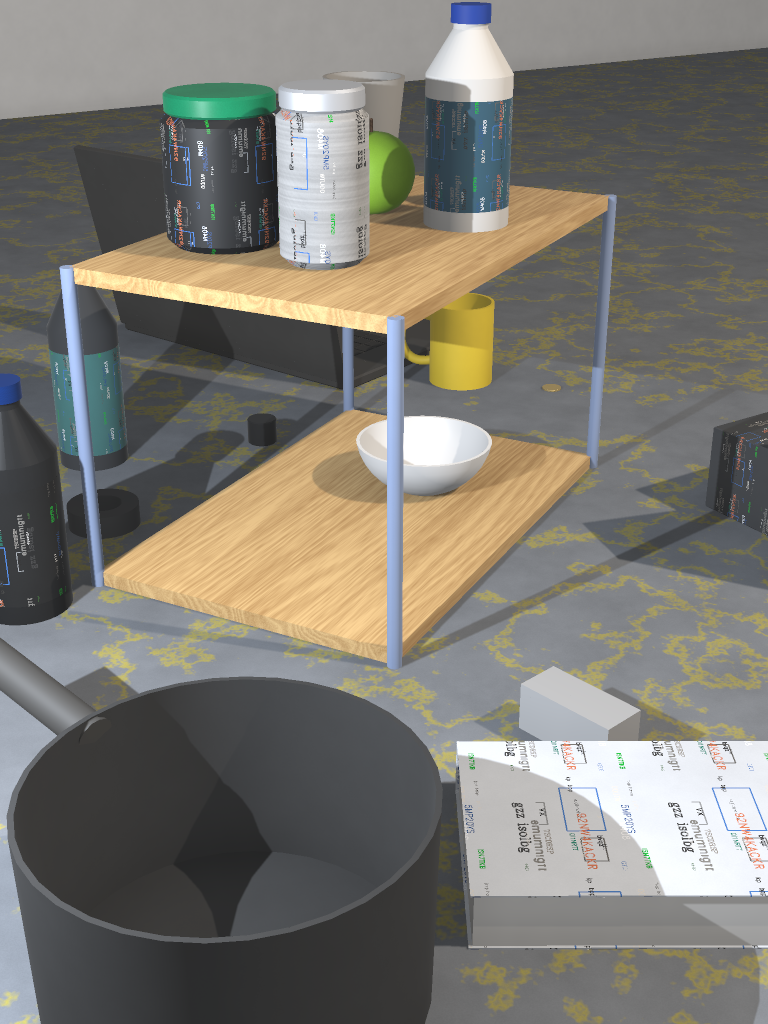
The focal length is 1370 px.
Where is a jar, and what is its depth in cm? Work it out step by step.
Position in the image: (220, 167)
Endpoints: (217, 83), (220, 254)
Size in the image = sqrt((220 - 217)^2 + (254 - 83)^2) = 171 px
True size ≈ 12.5 cm
Depth = focal length * true size / size in the image = 1370 * 12.5 / 171 = 100.1 cm
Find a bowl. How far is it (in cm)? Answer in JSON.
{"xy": [428, 449], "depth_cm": 124.4}
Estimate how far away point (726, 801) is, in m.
0.758
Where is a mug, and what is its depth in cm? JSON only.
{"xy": [460, 344], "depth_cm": 144.2}
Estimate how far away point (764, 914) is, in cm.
69.6
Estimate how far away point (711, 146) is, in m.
2.769
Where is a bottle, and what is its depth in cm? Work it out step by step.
Position in the image: (468, 127)
Endpoints: (425, 116), (511, 118)
Size in the image = sqrt((511 - 425)^2 + (118 - 116)^2) = 86 px
True size ≈ 6.5 cm
Depth = focal length * true size / size in the image = 1370 * 6.5 / 86 = 103.5 cm
